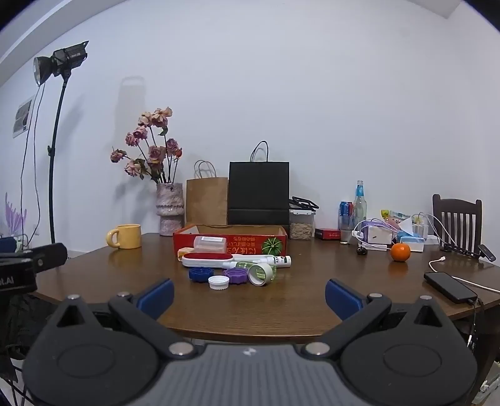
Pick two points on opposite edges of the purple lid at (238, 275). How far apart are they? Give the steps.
Real span ≈ 3.9 cm
Edge pixels: (228, 277), (247, 274)
Apparent span = √((247 - 228)² + (277 - 274)²) = 19 px
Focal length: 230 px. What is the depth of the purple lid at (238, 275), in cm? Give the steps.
Depth = focal length × real span / apparent span = 230 × 3.9 / 19 = 47.2 cm
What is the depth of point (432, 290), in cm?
36.6
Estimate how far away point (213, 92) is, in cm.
102.0
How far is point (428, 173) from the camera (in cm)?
95.1
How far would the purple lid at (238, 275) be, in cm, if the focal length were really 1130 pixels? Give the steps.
Depth = focal length × real span / apparent span = 1130 × 3.9 / 19 = 231.9 cm
